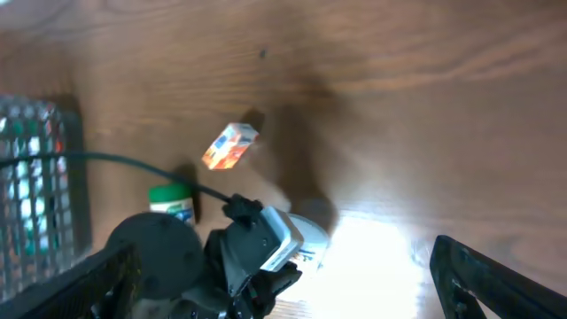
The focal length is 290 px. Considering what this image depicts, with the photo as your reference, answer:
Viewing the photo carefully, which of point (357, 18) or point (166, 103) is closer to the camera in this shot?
point (357, 18)

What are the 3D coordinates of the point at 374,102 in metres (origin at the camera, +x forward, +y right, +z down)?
(0.371, 0.121, -0.072)

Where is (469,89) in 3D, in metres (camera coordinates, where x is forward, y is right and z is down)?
(0.328, 0.217, -0.079)

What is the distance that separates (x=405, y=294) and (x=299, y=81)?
0.320 metres

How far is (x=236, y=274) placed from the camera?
0.244m

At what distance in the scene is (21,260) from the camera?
19.81 inches

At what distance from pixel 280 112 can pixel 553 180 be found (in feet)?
1.077

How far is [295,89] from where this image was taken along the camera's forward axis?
41.2 cm

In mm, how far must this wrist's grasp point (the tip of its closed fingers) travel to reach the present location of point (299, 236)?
156

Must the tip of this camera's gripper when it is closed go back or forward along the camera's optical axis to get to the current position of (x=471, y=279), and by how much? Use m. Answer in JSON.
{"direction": "back", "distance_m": 0.020}

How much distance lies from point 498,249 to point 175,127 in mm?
497

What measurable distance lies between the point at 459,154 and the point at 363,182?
117 mm

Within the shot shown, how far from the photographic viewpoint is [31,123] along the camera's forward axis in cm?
51.8

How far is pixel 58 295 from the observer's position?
2.55 inches

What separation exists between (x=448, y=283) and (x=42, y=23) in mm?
871

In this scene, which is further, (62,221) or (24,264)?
(62,221)

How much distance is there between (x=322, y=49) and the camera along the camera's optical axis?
0.392 meters

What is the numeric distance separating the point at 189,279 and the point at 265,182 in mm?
273

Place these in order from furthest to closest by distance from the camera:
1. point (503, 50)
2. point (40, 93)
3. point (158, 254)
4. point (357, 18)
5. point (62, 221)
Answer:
point (40, 93), point (62, 221), point (357, 18), point (503, 50), point (158, 254)

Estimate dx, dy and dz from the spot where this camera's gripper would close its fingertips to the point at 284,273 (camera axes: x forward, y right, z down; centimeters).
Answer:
(20.5, 0.4, 8.5)

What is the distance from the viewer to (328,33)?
15.25 inches

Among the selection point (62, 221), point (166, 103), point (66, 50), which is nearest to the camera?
point (166, 103)

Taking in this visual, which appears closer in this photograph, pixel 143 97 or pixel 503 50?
pixel 503 50

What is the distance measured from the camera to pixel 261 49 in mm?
428

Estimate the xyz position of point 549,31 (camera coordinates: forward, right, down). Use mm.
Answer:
(296, 278, -131)

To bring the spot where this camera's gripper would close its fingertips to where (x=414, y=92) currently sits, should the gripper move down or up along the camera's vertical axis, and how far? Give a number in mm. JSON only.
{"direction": "up", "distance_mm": 115}

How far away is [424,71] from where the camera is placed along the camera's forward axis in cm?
34.5
